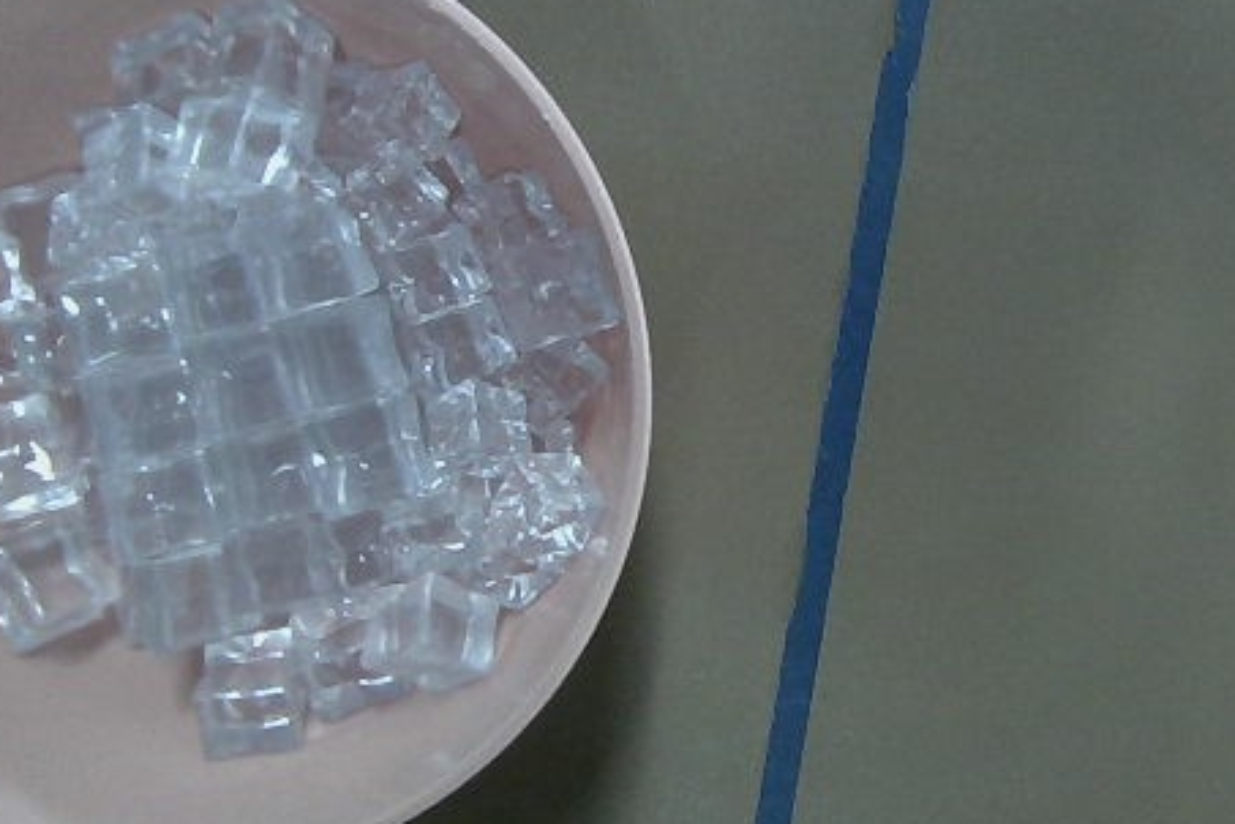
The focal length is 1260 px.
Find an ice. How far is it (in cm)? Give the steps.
Pixel: (252, 697)
Endpoints: (244, 635), (257, 751)
Size in pixels = sqrt((257 - 244)**2 + (751 - 635)**2) = 117 px
Actual size ~ 2.8 cm
Distance from the camera = focal length * actual size / size in pixels = 1260 * 2.8 / 117 = 30.2 cm
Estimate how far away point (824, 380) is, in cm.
35.2
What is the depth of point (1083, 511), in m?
0.352
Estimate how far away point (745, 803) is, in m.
0.356
